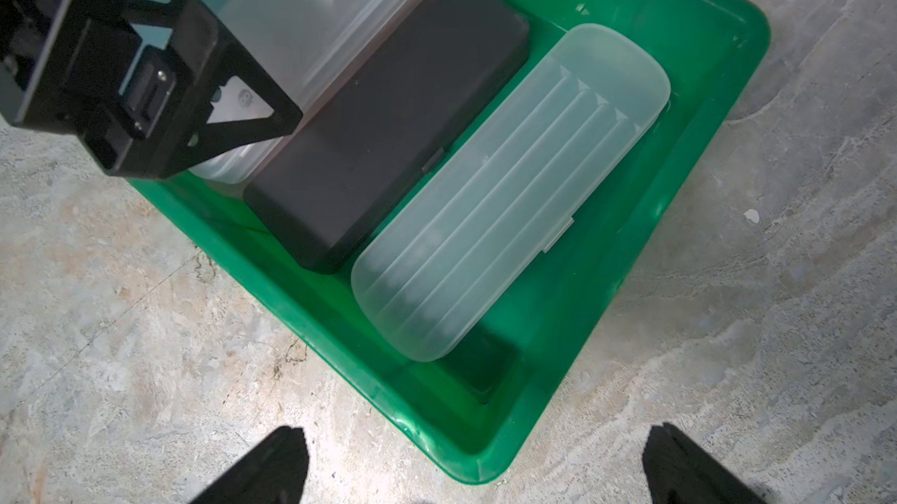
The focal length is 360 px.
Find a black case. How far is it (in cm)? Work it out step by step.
Position in the image: (391, 136)
Opposite edges: (278, 240), (507, 3)
Apparent size = sqrt((507 - 278)^2 + (240 - 3)^2) = 330 px
Actual size ≈ 19.8 cm
Distance from the camera = focal length * actual size / apparent size = 360 * 19.8 / 330 = 21.6 cm
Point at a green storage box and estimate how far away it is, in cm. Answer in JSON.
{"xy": [712, 37], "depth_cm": 18.6}
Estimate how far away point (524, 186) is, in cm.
21.7
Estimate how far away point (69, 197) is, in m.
0.259
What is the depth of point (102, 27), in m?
0.127
